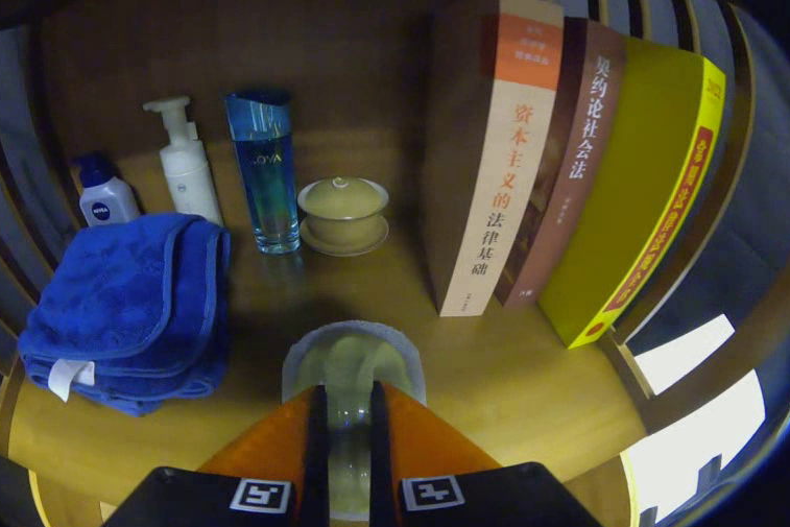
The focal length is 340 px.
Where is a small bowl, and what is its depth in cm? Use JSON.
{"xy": [341, 201], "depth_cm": 31.0}
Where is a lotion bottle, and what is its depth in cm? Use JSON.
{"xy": [184, 162], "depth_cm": 29.0}
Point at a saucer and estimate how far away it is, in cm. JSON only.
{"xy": [318, 245], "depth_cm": 34.4}
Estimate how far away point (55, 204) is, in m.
0.290
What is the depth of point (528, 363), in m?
0.238
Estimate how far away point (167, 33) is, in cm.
22.3
